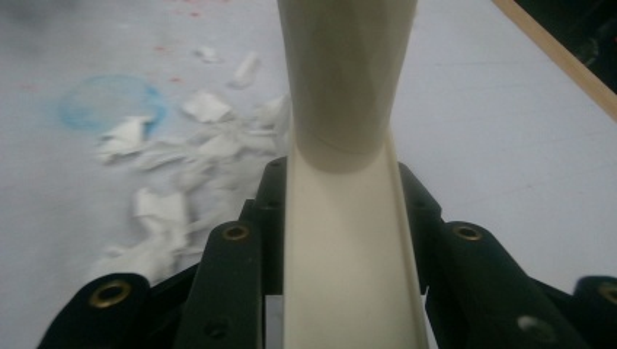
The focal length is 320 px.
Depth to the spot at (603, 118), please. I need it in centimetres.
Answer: 28 cm
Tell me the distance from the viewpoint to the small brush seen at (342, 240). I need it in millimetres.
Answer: 76 mm
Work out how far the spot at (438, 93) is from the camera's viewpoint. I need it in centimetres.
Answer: 24 cm
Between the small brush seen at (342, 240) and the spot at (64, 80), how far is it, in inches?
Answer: 7 in
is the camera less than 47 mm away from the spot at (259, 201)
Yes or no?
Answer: No
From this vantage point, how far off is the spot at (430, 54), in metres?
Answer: 0.27 m
